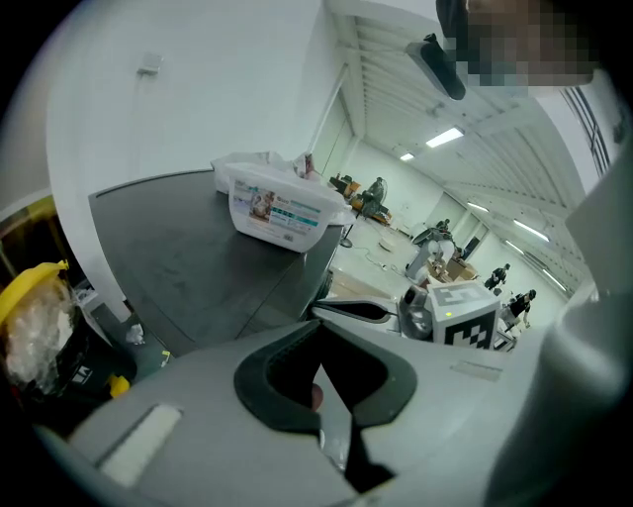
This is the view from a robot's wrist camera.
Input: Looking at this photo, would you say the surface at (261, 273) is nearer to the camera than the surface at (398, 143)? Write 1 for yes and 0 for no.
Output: 1
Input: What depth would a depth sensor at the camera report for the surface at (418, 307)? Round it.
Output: Roughly 14 centimetres from the viewpoint.
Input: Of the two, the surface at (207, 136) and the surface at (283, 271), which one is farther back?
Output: The surface at (207, 136) is more distant.
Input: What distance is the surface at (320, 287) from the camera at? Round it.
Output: 19 centimetres or so.
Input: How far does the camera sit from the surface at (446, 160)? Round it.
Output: About 281 centimetres from the camera.
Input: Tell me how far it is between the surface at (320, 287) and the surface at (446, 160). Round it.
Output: The distance is about 480 centimetres.
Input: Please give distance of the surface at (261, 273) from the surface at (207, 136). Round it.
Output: Around 95 centimetres.
